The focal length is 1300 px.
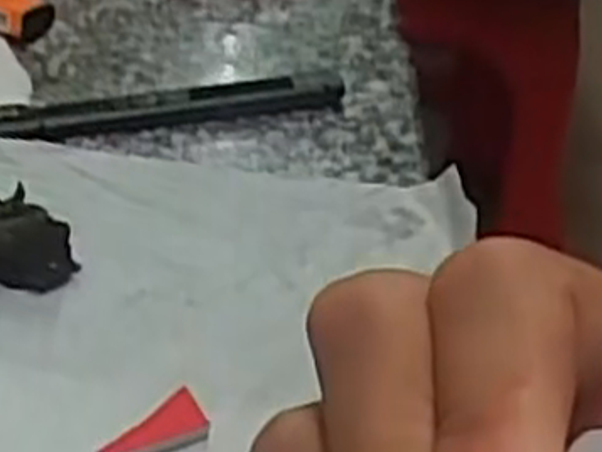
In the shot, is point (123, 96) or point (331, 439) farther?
point (123, 96)

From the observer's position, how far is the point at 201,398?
1.196 ft

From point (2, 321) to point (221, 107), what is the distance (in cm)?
13.6

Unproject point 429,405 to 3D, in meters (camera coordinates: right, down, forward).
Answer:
(0.015, 0.021, 0.151)

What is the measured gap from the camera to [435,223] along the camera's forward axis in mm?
443

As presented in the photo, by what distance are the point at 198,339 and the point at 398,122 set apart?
5.86 inches

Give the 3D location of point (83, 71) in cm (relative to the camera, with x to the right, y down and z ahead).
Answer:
(-8.5, -6.0, 50.3)

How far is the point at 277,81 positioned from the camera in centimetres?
50.3

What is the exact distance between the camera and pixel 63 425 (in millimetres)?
353

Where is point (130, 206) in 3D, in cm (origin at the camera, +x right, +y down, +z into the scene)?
(-5.8, -0.7, 43.9)

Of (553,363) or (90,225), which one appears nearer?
(553,363)

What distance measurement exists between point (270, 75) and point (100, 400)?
19.7 cm

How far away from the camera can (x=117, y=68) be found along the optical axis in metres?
0.511

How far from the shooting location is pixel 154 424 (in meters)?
0.348

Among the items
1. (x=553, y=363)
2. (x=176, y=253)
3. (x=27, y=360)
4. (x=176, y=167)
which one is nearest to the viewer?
(x=553, y=363)

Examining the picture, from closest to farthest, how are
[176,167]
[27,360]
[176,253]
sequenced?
[27,360] < [176,253] < [176,167]

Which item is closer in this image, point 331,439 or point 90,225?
point 331,439

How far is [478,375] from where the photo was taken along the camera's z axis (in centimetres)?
14.7

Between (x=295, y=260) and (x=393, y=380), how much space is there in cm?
27.2

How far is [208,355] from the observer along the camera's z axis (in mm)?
384

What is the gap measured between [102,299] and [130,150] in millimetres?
82

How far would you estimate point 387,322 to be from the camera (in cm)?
15.4
